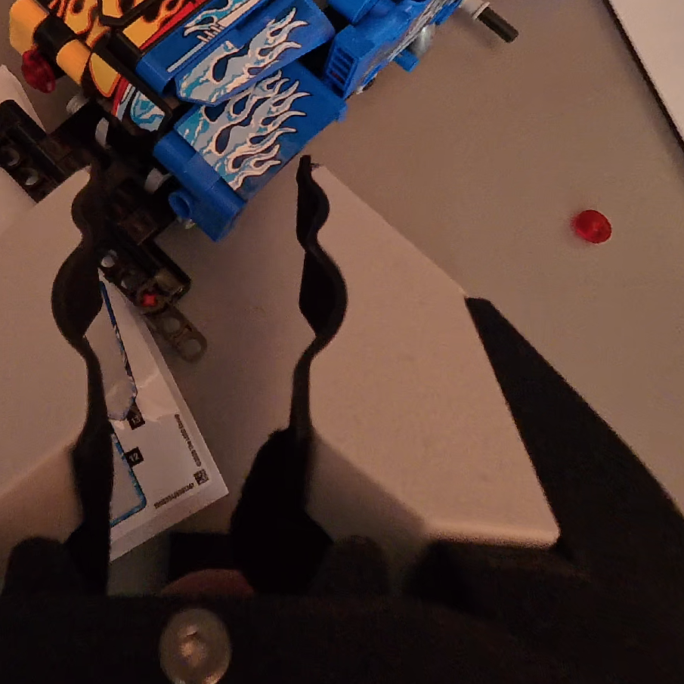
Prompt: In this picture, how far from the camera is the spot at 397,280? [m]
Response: 0.101

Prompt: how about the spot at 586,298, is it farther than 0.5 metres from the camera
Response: No.

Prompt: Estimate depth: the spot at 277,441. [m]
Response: 0.172

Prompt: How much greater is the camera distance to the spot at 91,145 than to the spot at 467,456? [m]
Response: 0.062

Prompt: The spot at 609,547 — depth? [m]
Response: 0.073

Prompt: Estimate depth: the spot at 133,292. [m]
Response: 0.152

